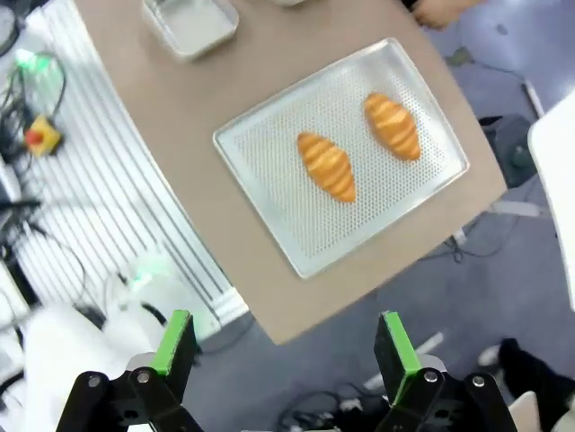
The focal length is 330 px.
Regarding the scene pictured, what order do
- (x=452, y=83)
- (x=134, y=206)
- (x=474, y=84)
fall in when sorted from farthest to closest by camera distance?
(x=474, y=84) > (x=134, y=206) > (x=452, y=83)

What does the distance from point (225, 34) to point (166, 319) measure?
1.674 feet

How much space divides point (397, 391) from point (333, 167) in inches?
17.78

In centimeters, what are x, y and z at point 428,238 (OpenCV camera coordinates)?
(27.5, 3.4, 59.8)

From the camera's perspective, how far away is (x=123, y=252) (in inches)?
27.19

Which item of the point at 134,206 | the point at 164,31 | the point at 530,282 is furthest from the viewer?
the point at 530,282

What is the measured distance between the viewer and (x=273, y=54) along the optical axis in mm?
545

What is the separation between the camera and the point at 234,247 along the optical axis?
1.878 ft

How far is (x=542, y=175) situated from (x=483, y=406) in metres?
0.800

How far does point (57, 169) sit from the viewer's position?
661 millimetres

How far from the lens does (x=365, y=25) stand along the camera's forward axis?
55.1cm

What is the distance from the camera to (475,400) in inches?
2.87

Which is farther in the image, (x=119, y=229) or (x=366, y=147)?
(x=119, y=229)

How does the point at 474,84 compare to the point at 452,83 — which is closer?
the point at 452,83

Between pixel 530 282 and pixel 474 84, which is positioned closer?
pixel 474 84

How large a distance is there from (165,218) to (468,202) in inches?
25.64

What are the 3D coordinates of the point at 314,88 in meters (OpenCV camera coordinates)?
(0.048, -0.241, 0.554)

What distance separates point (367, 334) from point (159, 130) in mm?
1435

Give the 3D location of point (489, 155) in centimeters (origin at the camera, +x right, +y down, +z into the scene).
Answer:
(43.0, -14.2, 59.4)

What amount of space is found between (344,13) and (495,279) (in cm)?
167.6

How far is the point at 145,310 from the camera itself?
1.689ft

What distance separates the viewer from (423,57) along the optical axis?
0.564 m

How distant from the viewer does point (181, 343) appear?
115 mm
